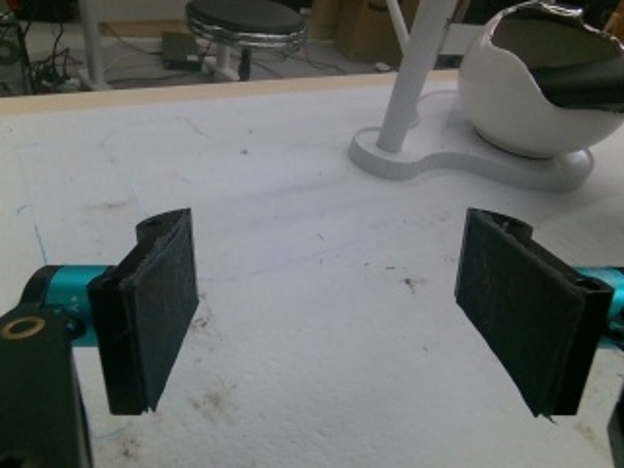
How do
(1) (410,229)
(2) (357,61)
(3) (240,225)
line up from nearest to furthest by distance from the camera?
(3) (240,225), (1) (410,229), (2) (357,61)

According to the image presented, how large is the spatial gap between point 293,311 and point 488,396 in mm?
96

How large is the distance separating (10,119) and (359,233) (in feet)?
0.85

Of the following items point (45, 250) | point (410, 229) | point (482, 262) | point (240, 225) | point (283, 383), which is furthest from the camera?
point (410, 229)

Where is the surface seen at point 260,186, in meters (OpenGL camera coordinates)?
(-0.035, 0.032, -0.285)

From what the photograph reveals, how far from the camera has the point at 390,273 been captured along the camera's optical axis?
0.24 m

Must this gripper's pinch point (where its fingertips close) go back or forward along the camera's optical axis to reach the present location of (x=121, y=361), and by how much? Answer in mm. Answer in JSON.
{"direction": "back", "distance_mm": 43}

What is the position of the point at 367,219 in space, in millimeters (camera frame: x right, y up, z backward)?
(36, 9, -278)

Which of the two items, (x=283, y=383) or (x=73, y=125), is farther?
(x=73, y=125)

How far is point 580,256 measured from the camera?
0.966ft

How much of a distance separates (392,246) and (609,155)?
12.99 inches

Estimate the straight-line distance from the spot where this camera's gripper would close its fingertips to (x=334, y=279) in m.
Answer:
0.12

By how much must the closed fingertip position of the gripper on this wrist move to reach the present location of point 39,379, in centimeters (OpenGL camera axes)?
(-4.0, -1.2, 6.0)

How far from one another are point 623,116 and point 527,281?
1.052 feet

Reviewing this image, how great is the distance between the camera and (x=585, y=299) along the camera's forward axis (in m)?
0.07

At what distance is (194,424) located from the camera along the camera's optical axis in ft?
0.51

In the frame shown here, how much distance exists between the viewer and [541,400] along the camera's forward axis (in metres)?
0.08

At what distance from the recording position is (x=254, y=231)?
249 mm

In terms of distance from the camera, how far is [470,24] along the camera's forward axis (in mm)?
2138

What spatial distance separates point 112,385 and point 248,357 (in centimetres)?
11.4

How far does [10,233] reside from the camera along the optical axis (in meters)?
0.21

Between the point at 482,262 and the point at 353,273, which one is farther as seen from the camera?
the point at 353,273

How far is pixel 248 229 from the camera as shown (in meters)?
0.25

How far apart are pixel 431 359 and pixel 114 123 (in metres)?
0.27

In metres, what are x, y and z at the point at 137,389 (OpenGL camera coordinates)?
(-0.031, -0.027, -0.073)

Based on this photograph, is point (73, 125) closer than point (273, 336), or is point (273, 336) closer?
point (273, 336)

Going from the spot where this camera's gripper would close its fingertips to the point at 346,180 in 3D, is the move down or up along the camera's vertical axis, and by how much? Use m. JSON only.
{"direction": "up", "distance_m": 0.047}
